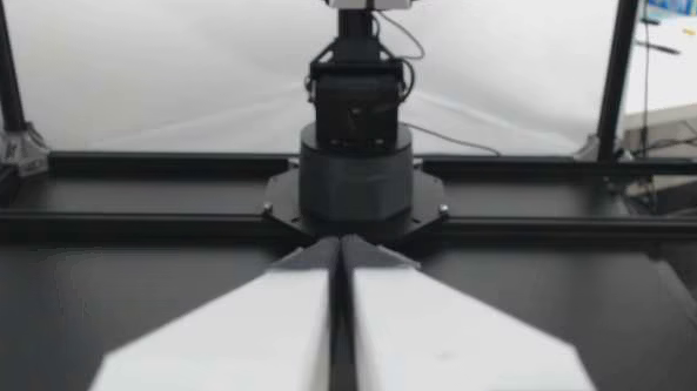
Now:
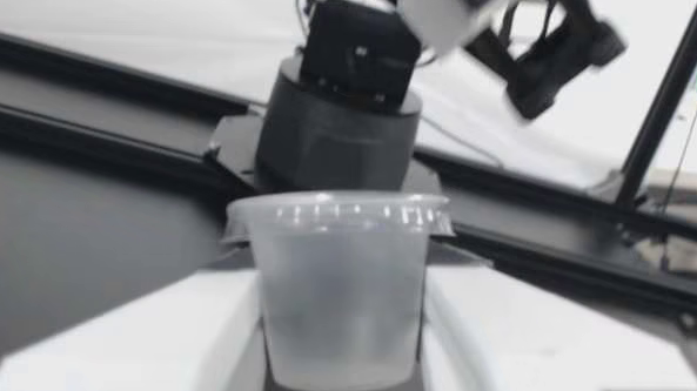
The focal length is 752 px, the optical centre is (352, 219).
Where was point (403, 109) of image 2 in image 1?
[399, 145]
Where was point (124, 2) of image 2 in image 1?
[175, 96]
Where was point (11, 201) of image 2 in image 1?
[139, 284]
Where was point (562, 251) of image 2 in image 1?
[547, 219]
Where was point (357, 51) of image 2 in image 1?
[353, 111]
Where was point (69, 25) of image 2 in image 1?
[140, 125]
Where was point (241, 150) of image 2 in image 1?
[288, 202]
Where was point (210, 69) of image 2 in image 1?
[255, 130]
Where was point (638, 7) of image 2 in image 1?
out of view
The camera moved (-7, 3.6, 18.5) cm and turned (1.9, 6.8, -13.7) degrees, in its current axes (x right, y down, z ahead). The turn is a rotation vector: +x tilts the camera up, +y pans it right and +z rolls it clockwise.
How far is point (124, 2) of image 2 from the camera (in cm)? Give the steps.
Same point in image 1: (175, 96)
Lens distortion: small
Without the rotation = (175, 96) rotated by (-1.9, -6.8, 13.7) degrees = (113, 67)
Disparity in y = 67 - 2 = 65 px
Pixels from centre = 67 - 219 = -152 px
Depth = (focal length * move down - pixels from centre * move ahead) / disparity = (752 * 3.6 - (-152) * 18.5) / 65 = (2707.2 - (-2812)) / 65 = 5519.2 / 65 = 84.9 cm
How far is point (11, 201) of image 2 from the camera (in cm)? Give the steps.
Same point in image 1: (139, 284)
Lens distortion: small
Without the rotation = (139, 284) rotated by (-1.9, -6.8, 13.7) degrees = (26, 247)
Disparity in y = 247 - 201 = 46 px
Pixels from centre = 247 - 219 = 28 px
Depth = (focal length * move down - pixels from centre * move ahead) / disparity = (752 * 3.6 - 28 * 18.5) / 46 = (2707.2 - 518) / 46 = 2189.2 / 46 = 47.6 cm
